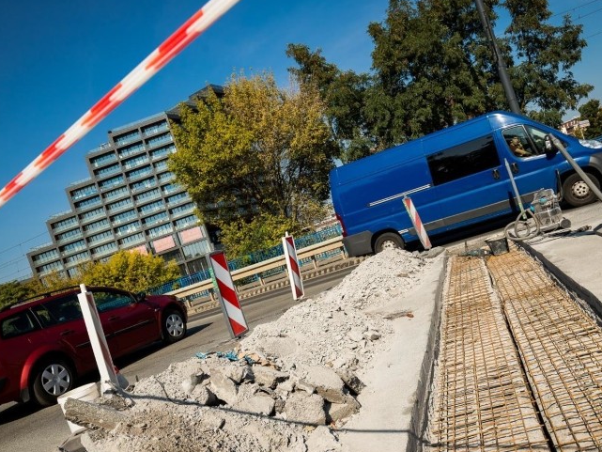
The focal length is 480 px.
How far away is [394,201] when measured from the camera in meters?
12.6

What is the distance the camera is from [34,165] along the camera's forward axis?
2.59m

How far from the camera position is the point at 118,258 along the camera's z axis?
4676 centimetres

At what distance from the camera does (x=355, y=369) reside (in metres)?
4.38

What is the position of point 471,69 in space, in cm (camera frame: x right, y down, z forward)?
(1033, -946, 2859)

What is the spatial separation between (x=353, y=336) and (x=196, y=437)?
8.10ft

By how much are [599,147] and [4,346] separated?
40.3ft

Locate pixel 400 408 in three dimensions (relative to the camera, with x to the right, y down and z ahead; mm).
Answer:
(671, 1226, 3146)

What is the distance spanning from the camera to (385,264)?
8.90 metres

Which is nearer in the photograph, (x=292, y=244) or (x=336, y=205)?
(x=292, y=244)

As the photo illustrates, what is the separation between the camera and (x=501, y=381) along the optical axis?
11.1ft

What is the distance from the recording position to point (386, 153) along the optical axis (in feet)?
41.9

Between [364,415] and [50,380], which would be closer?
[364,415]

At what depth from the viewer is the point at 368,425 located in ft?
10.2

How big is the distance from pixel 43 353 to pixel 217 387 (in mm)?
5049

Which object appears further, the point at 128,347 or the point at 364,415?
the point at 128,347

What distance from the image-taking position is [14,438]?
6.05 metres

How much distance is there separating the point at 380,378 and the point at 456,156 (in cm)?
904

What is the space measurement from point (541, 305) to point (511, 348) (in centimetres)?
111

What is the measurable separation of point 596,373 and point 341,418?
1763mm

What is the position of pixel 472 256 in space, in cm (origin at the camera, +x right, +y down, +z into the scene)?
(345, 60, 938)

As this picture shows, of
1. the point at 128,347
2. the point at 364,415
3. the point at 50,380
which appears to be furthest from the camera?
the point at 128,347

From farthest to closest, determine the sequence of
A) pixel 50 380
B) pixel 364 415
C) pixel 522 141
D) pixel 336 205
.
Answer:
pixel 336 205 → pixel 522 141 → pixel 50 380 → pixel 364 415
